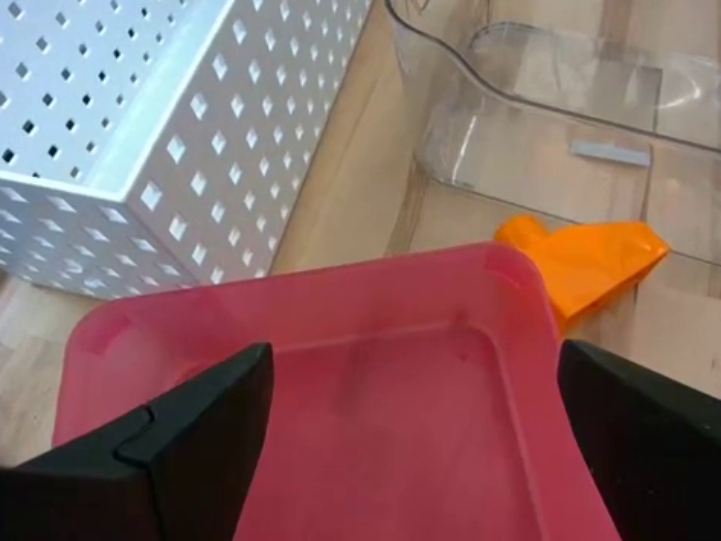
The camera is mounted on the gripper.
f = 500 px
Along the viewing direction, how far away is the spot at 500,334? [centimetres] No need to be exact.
24
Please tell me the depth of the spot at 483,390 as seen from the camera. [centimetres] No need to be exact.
23
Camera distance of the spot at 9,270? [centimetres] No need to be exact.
27
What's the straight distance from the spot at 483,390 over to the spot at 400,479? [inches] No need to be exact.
2
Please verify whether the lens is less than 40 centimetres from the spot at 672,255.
yes
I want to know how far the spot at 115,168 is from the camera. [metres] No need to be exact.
0.31
